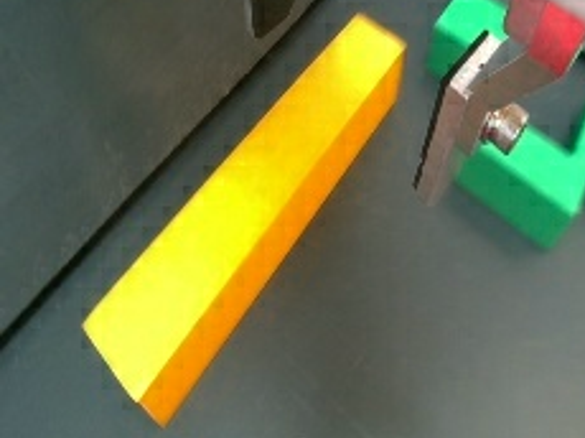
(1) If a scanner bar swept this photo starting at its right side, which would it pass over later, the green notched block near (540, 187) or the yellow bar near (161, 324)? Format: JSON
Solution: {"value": "the yellow bar"}
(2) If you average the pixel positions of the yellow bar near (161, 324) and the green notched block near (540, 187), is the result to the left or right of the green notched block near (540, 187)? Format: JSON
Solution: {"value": "left"}
